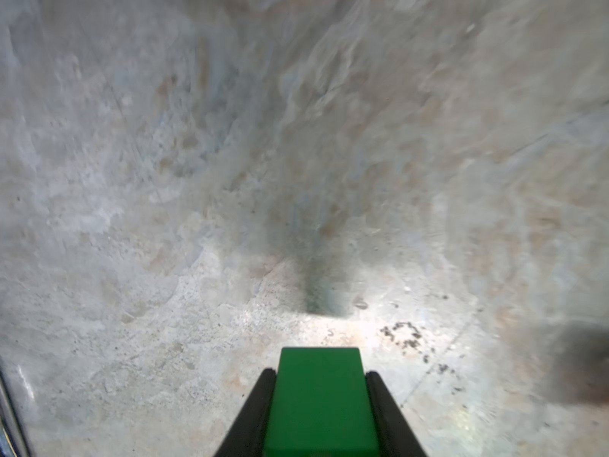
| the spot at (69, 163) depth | 14.5 centimetres |
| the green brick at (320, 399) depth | 7.5 centimetres |
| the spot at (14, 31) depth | 13.4 centimetres |
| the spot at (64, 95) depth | 13.7 centimetres |
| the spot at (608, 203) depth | 10.9 centimetres |
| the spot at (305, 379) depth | 8.2 centimetres |
